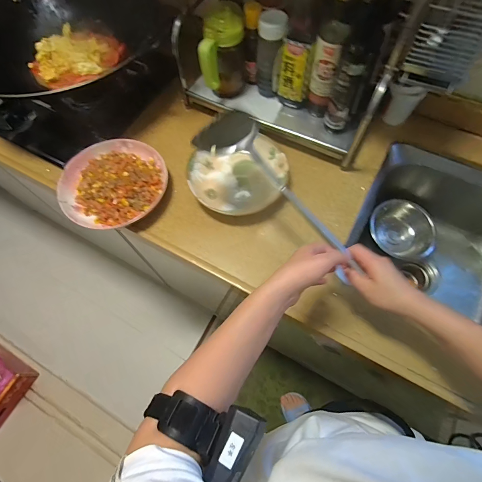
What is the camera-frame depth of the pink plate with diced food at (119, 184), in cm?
60.9
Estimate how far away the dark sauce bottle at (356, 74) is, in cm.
55.3
